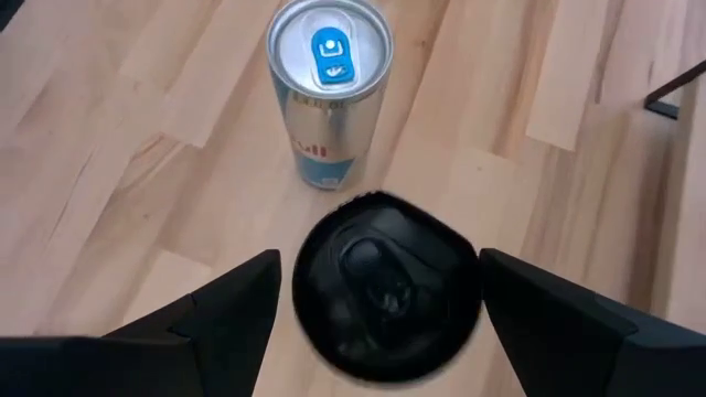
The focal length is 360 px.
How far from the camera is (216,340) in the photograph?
6.6cm

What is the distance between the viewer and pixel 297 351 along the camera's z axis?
0.792ft

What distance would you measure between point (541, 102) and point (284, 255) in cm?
24.5

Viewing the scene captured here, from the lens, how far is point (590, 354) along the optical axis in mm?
64

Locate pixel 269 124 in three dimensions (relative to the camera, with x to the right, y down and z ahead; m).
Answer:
(-0.064, -0.061, 0.280)

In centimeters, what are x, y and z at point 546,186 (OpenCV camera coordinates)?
(15.4, -1.1, 27.9)

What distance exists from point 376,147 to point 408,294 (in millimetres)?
192

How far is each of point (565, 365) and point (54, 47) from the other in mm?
391

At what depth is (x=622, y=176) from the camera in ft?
0.933

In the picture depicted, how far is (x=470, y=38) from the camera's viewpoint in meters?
0.309

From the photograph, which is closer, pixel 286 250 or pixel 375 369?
pixel 375 369

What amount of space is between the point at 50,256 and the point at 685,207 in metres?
0.434

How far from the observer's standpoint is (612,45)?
1.031 ft

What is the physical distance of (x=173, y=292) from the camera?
0.246m

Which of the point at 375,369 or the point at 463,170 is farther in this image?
the point at 463,170

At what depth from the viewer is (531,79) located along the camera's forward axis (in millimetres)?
302

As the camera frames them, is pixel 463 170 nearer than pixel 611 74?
Yes

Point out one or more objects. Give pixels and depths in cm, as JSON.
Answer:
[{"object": "Red Bull can", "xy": [329, 89], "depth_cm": 14.0}]
